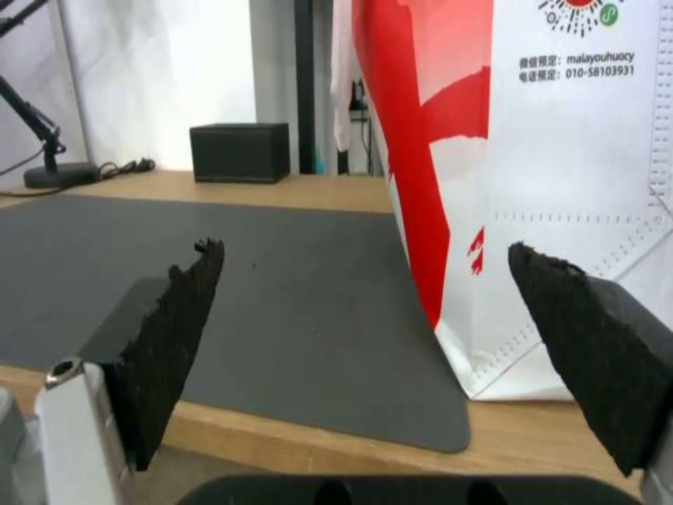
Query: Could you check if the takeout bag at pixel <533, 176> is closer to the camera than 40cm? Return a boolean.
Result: True
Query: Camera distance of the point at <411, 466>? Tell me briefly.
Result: 19cm or so.
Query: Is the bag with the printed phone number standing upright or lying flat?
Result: It is standing upright on the table.
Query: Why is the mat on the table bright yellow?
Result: It isn't yellow; it's dark grey.
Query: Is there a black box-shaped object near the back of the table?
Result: Yes, a black box-shaped object sits near the back of the table.
